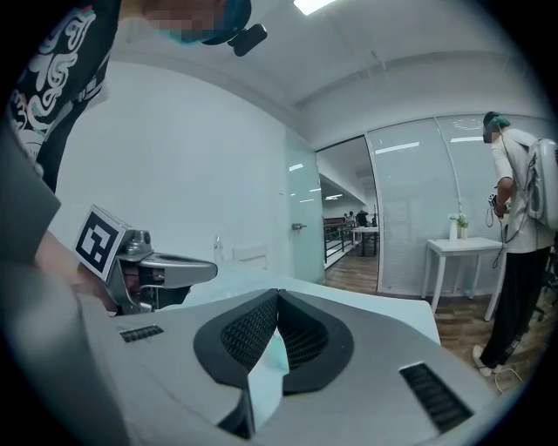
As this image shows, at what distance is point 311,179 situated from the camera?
6.529 ft

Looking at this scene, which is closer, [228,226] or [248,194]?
[228,226]

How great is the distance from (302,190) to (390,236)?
1355mm

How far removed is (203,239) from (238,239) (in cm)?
29.9

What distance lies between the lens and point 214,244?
968mm

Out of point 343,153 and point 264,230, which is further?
point 343,153

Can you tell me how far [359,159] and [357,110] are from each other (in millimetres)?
891

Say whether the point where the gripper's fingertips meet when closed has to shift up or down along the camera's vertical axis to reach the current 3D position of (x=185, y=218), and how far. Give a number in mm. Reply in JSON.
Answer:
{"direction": "up", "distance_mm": 85}

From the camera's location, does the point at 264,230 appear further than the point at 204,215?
Yes

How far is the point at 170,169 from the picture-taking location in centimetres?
74.3

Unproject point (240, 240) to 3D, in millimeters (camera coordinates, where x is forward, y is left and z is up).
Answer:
(1129, 344, -161)

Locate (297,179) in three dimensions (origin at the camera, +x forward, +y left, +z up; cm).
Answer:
(174.7, -25.5, 58.9)

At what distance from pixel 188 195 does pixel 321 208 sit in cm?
188.4

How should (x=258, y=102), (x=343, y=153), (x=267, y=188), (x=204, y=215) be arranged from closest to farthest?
(x=204, y=215), (x=267, y=188), (x=258, y=102), (x=343, y=153)

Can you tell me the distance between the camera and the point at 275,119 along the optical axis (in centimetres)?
151.3

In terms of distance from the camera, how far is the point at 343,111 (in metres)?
1.71

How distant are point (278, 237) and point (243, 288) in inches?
36.60

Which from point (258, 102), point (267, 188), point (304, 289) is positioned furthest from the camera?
point (258, 102)

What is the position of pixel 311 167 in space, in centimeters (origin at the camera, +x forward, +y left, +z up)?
(201.7, -52.9, 89.7)

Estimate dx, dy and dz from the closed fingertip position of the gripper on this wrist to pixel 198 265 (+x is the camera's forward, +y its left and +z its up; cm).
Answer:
(5.9, 10.8, -0.8)

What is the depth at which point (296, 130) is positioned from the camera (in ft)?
7.29

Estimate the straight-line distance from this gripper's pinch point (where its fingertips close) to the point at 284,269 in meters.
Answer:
1.48

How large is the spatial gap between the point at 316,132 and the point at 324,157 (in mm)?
491

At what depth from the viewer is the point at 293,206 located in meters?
1.65

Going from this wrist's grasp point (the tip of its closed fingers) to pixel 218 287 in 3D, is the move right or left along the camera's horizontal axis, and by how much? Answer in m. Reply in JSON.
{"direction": "left", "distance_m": 0.273}

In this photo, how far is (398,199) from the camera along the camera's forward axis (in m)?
1.34

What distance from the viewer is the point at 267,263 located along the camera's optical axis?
1323 millimetres
